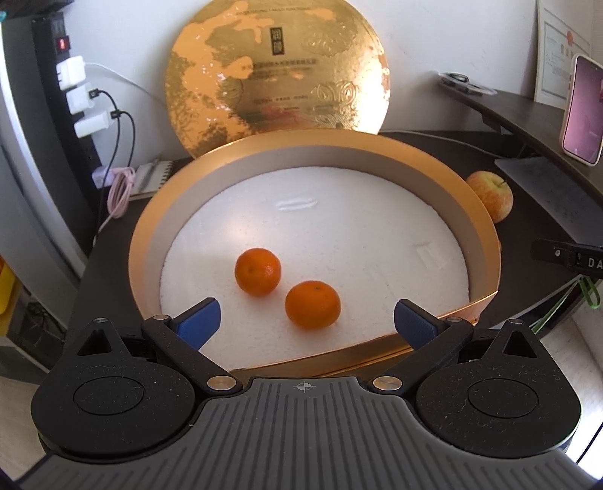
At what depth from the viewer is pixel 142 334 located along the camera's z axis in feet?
0.27

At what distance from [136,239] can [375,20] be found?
0.53 metres

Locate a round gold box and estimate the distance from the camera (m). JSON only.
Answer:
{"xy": [486, 234], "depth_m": 0.237}

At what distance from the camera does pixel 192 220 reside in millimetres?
346

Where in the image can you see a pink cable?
[121,189]

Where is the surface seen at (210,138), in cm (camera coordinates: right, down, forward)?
(-14.6, -14.8, 39.1)

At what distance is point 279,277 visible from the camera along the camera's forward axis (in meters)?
0.26

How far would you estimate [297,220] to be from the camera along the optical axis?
34.2 centimetres

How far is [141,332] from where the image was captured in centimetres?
8.4

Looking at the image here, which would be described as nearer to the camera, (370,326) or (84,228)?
(370,326)

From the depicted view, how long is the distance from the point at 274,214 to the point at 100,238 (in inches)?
11.12

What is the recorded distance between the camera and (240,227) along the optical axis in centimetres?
33.5

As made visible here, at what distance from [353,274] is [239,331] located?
0.410 feet

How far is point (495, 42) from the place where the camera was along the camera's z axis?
0.44 metres

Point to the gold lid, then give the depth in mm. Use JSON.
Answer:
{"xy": [279, 72], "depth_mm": 368}

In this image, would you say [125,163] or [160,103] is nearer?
[160,103]

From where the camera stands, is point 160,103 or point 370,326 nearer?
point 370,326

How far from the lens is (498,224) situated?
0.35 meters

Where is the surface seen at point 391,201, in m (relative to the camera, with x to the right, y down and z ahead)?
(0.111, -0.046, 0.361)

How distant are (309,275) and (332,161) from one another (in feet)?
0.67
